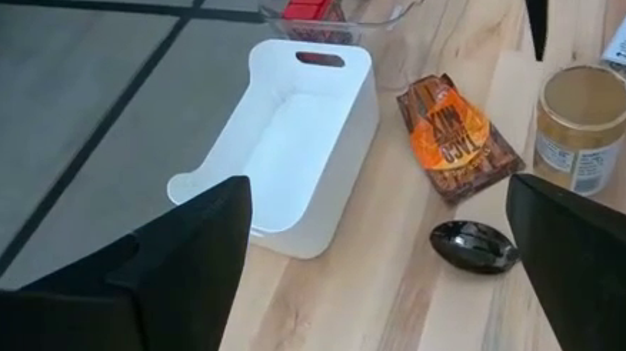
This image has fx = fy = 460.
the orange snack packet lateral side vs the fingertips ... right
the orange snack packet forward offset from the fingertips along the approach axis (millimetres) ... 300
